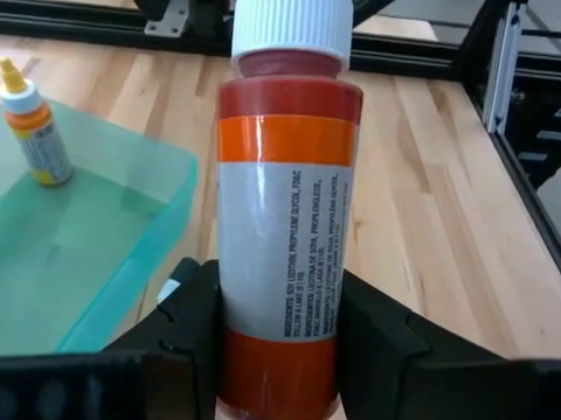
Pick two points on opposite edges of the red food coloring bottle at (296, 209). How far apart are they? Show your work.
Actual size ≈ 2.9 cm
Edges: (217, 209), (348, 210)
Size in pixels = sqrt((348 - 217)^2 + (210 - 209)^2) = 131 px
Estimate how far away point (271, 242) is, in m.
0.08
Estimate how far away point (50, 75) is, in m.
0.47
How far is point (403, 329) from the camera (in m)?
0.07
